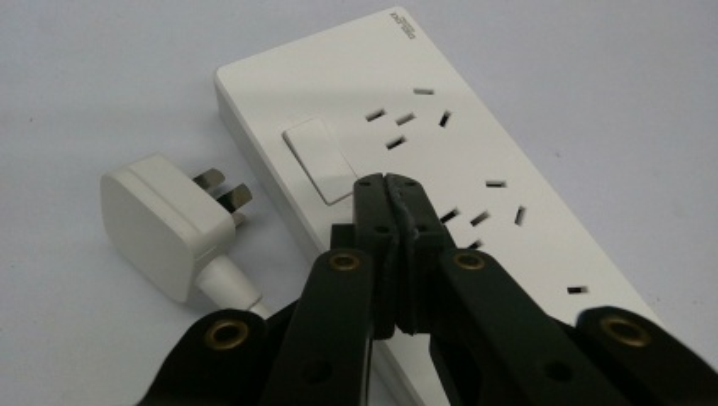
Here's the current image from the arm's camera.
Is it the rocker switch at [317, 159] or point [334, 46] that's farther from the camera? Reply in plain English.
Point [334, 46] is further away.
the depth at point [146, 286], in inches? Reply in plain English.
4.7 inches.
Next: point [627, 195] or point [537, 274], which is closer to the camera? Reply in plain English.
Point [537, 274] is nearer the lens.
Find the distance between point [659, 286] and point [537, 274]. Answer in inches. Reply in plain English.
roughly 3.1 inches
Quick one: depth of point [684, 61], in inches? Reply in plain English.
8.5 inches from the camera.
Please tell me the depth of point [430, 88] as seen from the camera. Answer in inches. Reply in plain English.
About 5.6 inches from the camera.
